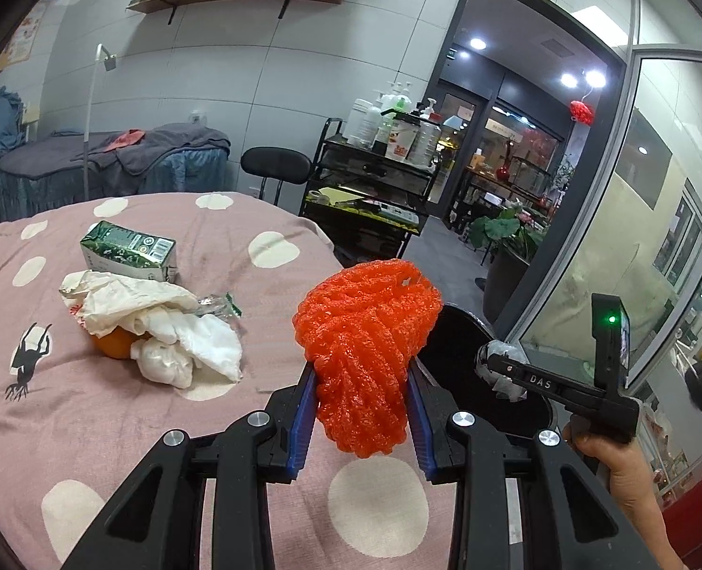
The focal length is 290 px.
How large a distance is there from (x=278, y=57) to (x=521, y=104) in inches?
162.16

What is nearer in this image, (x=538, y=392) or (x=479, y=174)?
(x=538, y=392)

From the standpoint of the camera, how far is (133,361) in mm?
202

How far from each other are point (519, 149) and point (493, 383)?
473.3 cm

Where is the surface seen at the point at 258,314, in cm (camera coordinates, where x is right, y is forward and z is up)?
(-9.8, 29.6, -3.1)

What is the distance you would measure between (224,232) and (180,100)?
4.354ft

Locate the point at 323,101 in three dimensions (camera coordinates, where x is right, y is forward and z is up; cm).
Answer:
(-12.9, 108.9, 80.4)

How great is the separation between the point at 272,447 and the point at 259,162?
1187 mm

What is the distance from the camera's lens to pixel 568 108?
3.083 metres

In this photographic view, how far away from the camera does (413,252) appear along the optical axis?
9.280ft

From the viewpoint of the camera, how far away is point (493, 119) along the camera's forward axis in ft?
11.492

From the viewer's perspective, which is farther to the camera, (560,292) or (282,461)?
(560,292)

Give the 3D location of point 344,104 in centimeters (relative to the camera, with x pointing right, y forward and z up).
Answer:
(-3.5, 108.9, 78.7)

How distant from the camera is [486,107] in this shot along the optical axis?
3408mm

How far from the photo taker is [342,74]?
1017 millimetres

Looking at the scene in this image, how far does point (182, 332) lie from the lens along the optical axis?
211 mm

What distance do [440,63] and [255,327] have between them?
1298 millimetres

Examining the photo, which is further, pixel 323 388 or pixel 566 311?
pixel 566 311

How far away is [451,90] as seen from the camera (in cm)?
341.7

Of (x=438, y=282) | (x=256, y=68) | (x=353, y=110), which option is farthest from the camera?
(x=438, y=282)

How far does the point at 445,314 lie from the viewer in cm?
51.1

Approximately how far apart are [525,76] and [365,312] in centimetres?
503.6

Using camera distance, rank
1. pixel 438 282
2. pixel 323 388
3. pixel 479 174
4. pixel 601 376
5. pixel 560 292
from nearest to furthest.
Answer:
pixel 323 388 → pixel 601 376 → pixel 560 292 → pixel 438 282 → pixel 479 174
